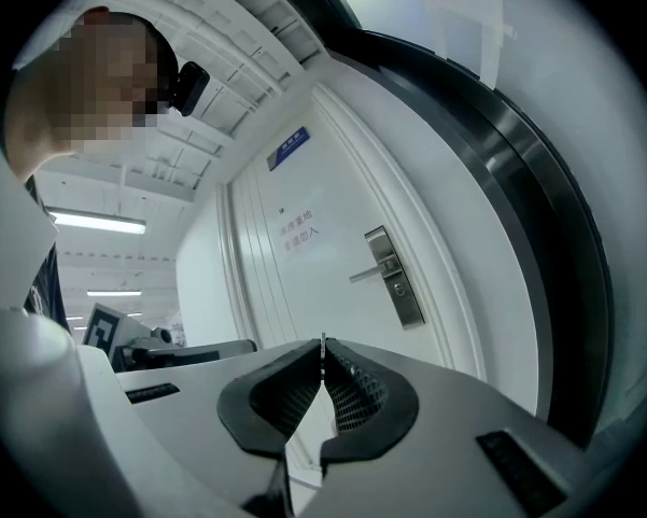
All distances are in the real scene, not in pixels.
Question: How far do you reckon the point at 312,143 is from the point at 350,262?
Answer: approximately 60.7 centimetres

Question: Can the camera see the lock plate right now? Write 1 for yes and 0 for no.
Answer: 1

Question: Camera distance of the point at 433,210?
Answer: approximately 40.9 centimetres

